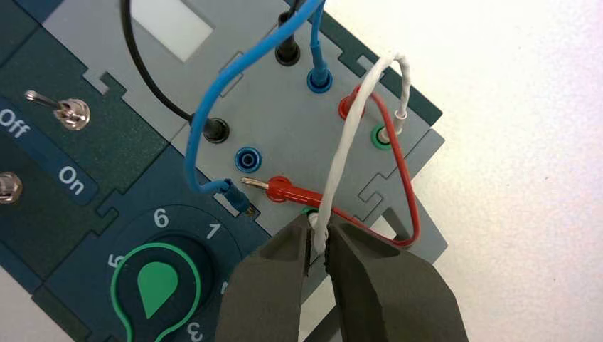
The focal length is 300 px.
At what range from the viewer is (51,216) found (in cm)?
16.1

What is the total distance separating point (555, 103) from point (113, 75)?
1.050 ft

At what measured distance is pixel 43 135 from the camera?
6.44 inches

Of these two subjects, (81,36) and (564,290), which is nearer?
(81,36)

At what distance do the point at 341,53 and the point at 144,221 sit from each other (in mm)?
138

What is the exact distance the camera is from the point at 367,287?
0.08 meters

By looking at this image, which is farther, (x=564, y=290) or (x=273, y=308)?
(x=564, y=290)

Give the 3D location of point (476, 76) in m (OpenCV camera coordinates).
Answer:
(0.145, -0.076, 0.246)

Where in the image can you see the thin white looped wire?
[343, 153]

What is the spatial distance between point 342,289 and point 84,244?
0.14m

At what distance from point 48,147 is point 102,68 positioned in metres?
0.05

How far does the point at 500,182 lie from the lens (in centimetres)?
24.1

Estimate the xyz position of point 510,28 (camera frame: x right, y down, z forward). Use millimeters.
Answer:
(174, -117, 247)

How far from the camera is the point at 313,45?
0.413 feet

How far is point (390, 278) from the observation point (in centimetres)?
7.6

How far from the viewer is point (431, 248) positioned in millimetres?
156

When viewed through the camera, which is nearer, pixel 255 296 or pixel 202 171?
pixel 255 296

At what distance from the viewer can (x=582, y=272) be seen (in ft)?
0.78
